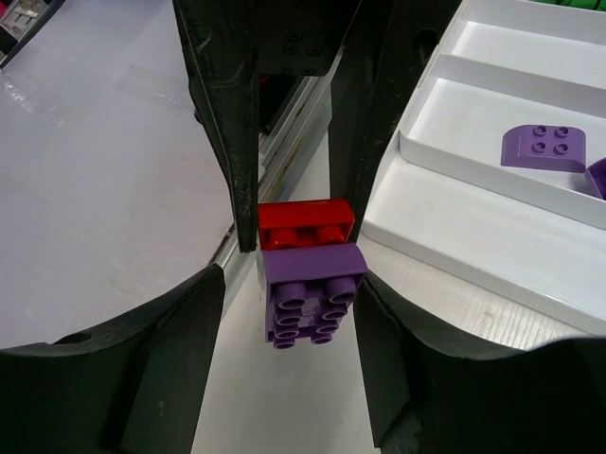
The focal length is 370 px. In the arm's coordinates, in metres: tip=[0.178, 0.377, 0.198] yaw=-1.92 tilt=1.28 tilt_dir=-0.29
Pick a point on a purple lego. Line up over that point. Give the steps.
Purple lego: pixel (311, 284)
Going straight down, the gripper lands at: (287, 273)
Offset right in the picture ≈ 0.015 m
Offset up in the picture ≈ -0.012 m
Picture right, in the arm's axes = (cos(yaw), sin(yaw)) = (cos(-1.92), sin(-1.92)) = (-0.342, -0.940)
Picture up, in the arm's axes = (-sin(yaw), cos(yaw)) = (0.940, -0.342)
Move = offset right · picture right + offset up · picture up = 0.015 · (-0.342, -0.940) + (-0.012) · (0.940, -0.342) = (-0.016, -0.010) m
Goal = tip + move = (0.178, 0.377) + (-0.016, -0.010) = (0.162, 0.367) m
Length of the move = √((-0.016)² + (-0.010)²) = 0.019 m
Lined up before the move (within 0.02 m)? 0.019 < 0.02, so yes
